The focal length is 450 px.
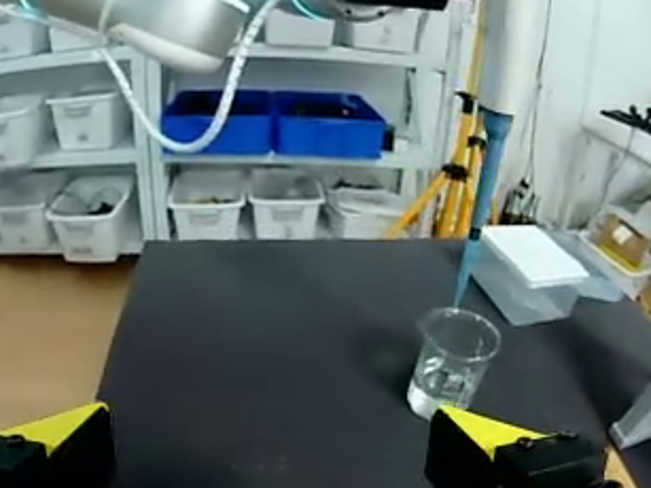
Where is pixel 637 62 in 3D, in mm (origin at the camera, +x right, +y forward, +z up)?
(2155, 2311, 1218)

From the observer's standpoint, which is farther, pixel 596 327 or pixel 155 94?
pixel 155 94

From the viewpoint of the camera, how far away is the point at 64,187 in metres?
1.747

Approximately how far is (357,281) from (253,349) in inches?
6.85

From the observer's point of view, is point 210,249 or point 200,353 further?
point 210,249

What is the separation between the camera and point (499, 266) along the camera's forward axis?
0.515 metres

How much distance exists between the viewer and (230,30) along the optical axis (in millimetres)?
383

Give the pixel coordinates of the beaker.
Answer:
[452, 357]

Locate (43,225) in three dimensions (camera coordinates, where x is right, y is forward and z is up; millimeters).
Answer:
(-1186, 1624, 83)

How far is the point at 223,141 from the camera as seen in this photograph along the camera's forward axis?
1.603 m

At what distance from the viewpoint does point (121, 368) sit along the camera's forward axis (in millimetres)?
377

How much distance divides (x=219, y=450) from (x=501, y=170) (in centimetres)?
253.1

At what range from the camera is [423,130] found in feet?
6.910

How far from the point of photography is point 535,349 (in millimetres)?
456

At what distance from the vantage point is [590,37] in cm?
219.1

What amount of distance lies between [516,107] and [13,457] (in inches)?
10.61

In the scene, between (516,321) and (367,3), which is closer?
(367,3)

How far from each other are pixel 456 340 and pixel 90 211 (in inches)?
68.76
